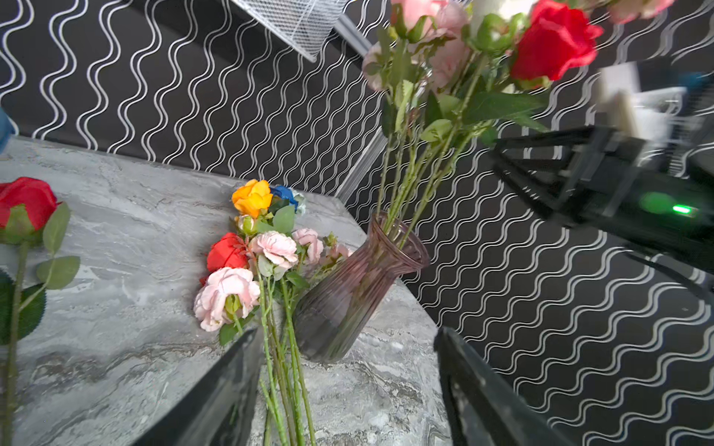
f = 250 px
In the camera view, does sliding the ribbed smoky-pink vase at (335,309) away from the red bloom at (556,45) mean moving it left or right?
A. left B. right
A
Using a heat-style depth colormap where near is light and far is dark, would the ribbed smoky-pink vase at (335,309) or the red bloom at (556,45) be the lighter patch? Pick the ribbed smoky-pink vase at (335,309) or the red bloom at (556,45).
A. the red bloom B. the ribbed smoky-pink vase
A
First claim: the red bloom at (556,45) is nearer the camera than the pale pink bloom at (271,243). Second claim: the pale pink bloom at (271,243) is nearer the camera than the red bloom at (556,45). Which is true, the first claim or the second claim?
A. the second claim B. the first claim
B
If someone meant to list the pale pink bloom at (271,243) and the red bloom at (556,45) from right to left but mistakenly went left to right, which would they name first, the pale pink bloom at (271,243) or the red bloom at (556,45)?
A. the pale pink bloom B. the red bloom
A
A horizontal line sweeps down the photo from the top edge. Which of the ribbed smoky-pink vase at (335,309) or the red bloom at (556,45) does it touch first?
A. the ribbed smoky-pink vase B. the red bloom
B
